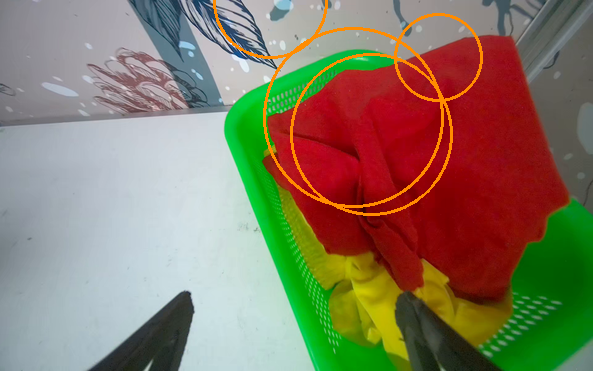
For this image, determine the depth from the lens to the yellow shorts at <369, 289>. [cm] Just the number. 18.3
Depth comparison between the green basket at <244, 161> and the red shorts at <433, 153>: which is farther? green basket
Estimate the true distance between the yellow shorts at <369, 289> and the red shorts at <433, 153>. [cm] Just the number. 13.4
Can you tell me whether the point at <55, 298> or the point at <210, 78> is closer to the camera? point at <55, 298>
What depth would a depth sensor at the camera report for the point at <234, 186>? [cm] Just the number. 35.4
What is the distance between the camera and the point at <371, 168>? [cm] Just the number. 19.0
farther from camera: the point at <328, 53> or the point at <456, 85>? point at <328, 53>
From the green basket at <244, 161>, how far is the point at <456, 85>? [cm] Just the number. 23.6
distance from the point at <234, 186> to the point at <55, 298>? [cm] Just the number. 29.0
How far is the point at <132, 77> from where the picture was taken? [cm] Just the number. 44.4
